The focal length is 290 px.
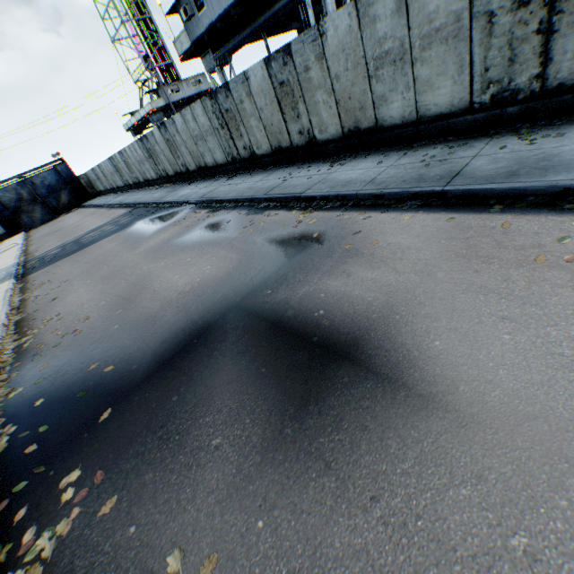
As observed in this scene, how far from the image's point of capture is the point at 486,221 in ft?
13.8

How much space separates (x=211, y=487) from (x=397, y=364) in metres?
2.05

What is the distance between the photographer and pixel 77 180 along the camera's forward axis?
4134cm

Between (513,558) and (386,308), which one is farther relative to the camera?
(386,308)

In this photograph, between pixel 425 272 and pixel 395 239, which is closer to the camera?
pixel 425 272

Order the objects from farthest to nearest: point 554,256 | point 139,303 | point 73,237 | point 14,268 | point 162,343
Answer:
point 73,237 > point 14,268 > point 139,303 > point 162,343 > point 554,256

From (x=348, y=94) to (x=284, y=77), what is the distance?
2.51 m

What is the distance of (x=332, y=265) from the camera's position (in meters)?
4.73

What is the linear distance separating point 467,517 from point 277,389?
1.83 metres

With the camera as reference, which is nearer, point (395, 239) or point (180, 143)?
point (395, 239)

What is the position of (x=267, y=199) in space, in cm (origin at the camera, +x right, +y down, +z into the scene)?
(-60, -272, 891)

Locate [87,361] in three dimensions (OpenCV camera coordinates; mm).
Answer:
(-3515, 1319, 5055)

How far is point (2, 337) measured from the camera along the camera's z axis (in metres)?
7.25

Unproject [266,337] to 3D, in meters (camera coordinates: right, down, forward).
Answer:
(-0.27, 0.68, 3.87)

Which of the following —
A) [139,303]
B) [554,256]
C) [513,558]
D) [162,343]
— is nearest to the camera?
[513,558]

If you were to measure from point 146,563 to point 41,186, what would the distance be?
51.5m

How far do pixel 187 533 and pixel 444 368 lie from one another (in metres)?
2.58

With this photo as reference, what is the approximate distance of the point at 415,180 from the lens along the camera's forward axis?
5801 mm

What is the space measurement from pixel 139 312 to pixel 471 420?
582 centimetres

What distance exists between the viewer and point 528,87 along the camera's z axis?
571 centimetres

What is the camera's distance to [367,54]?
732 centimetres

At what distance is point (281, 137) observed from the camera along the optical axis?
11.1 metres

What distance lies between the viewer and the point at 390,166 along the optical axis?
7.05 meters
